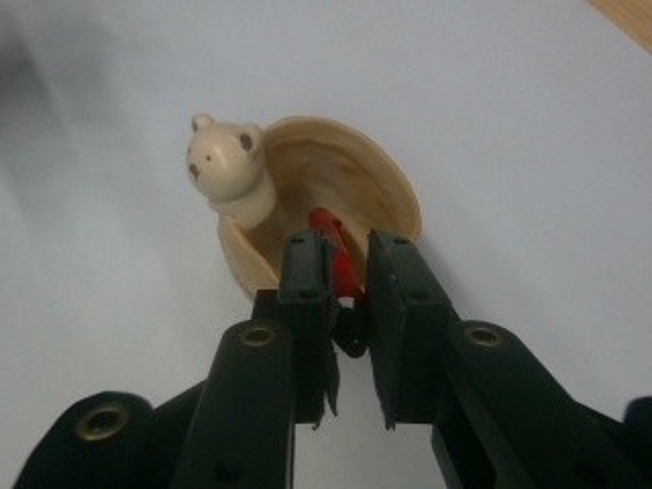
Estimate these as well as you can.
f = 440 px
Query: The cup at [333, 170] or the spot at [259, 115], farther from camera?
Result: spot at [259, 115]
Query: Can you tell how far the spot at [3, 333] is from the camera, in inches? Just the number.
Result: 8.2
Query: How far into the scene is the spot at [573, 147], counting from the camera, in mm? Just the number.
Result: 273
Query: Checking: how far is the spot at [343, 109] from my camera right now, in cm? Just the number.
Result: 27.4
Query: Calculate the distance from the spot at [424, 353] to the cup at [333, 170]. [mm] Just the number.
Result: 133
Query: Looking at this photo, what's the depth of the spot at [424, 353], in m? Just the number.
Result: 0.074
